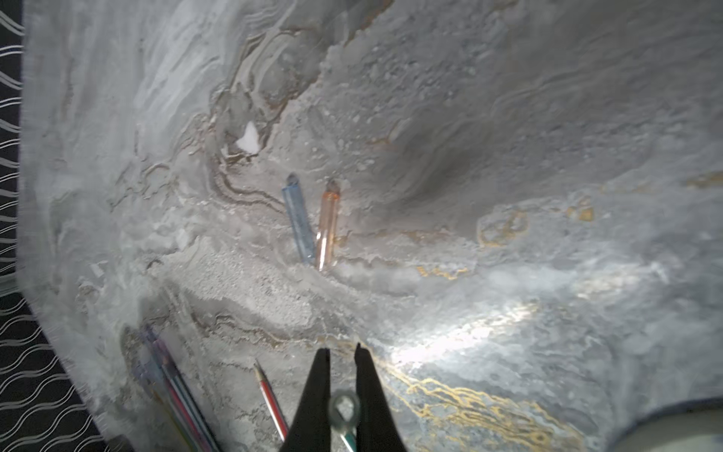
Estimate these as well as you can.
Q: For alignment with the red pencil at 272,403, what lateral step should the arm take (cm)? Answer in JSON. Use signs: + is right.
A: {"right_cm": -7.2}
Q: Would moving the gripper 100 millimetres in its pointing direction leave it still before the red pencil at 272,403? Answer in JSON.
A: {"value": false}
